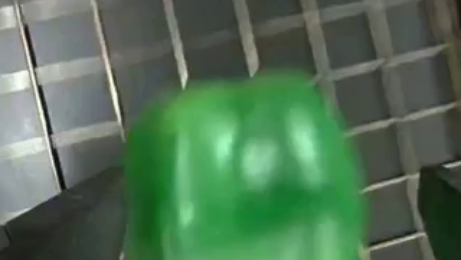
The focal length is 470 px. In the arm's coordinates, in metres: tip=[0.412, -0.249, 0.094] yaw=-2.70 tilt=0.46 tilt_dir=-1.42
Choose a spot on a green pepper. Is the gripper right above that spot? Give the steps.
Green pepper: pixel (248, 213)
Going straight down, the gripper lands at: (273, 186)
Error right in the picture ~ -0.007 m
Error up in the picture ~ -0.007 m
Picture right, in the arm's axes = (cos(yaw), sin(yaw)) = (cos(-2.70), sin(-2.70)) = (-0.904, -0.427)
Picture up, in the arm's axes = (-sin(yaw), cos(yaw)) = (0.427, -0.904)
Move = error right * picture right + error up * picture up = -0.007 * (-0.904, -0.427) + (-0.007) * (0.427, -0.904) = (0.003, 0.009) m
Goal = tip + move = (0.412, -0.249) + (0.003, 0.009) = (0.415, -0.240) m
Length of the move = sqrt(0.003**2 + 0.009**2) = 0.009 m
Lined up (within 0.02 m)? 0.009 < 0.02, so yes
